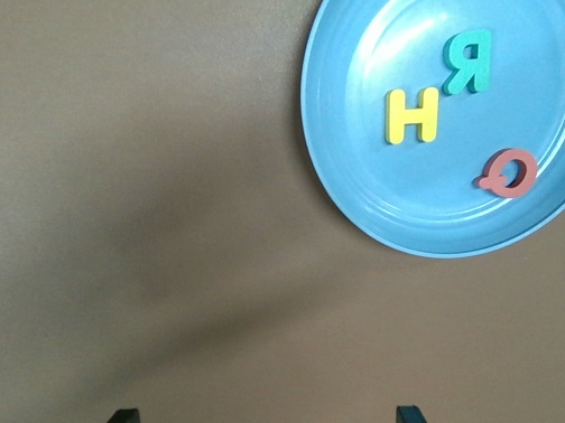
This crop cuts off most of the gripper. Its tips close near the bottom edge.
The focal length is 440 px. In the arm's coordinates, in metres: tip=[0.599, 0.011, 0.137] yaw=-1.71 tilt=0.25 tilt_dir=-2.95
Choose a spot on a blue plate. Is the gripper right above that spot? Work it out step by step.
Blue plate: at (554, 102)
Spot straight below the gripper: (263, 273)
Error right in the picture ≈ 0.186 m
Error up in the picture ≈ 0.110 m
Picture right, in the arm's axes = (cos(yaw), sin(yaw)) = (cos(-1.71), sin(-1.71)) = (-0.139, -0.990)
Picture up, in the arm's axes = (-sin(yaw), cos(yaw)) = (0.990, -0.139)
Move = error right · picture right + error up · picture up = 0.186 · (-0.139, -0.990) + 0.110 · (0.990, -0.139) = (0.083, -0.199) m
Goal = tip + move = (0.599, 0.011) + (0.083, -0.199) = (0.682, -0.188) m
Distance to move = √(0.083² + (-0.199)²) = 0.216 m
Lined up (within 0.02 m)? 0.216 ≥ 0.02, so no
